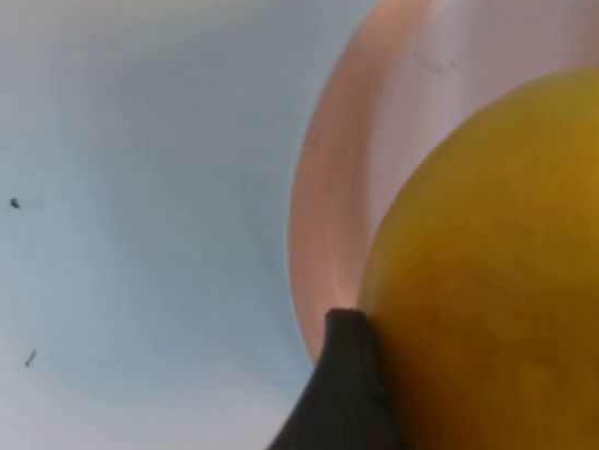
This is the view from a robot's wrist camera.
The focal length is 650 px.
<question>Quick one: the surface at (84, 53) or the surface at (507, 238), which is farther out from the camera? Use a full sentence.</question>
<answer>Between the surface at (507, 238) and the surface at (84, 53), the one lying at greater depth is the surface at (84, 53).</answer>
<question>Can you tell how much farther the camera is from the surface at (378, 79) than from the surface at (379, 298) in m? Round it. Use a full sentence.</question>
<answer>The distance from the camera to the surface at (378, 79) minus the distance to the surface at (379, 298) comes out to 0.05 meters.</answer>
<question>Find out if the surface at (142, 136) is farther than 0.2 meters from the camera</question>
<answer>no</answer>
